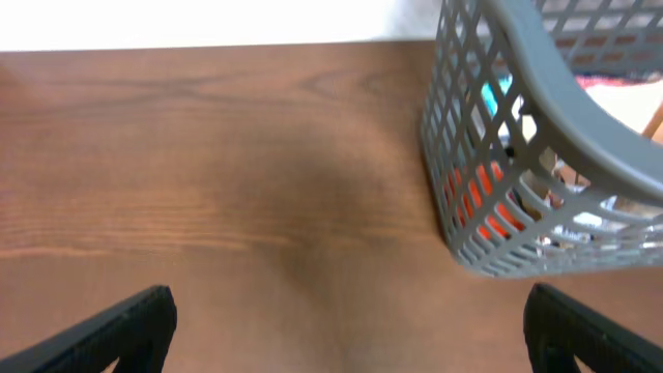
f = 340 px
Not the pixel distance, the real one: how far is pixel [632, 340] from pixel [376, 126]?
about 42.8 centimeters
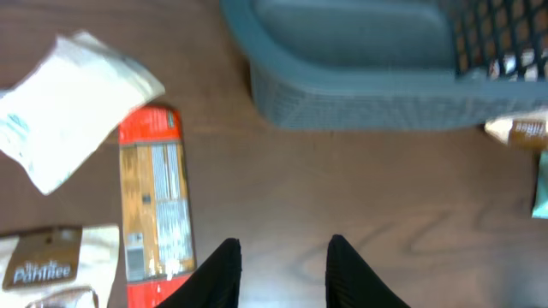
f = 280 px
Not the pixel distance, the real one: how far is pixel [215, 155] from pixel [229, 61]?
about 15.8 centimeters
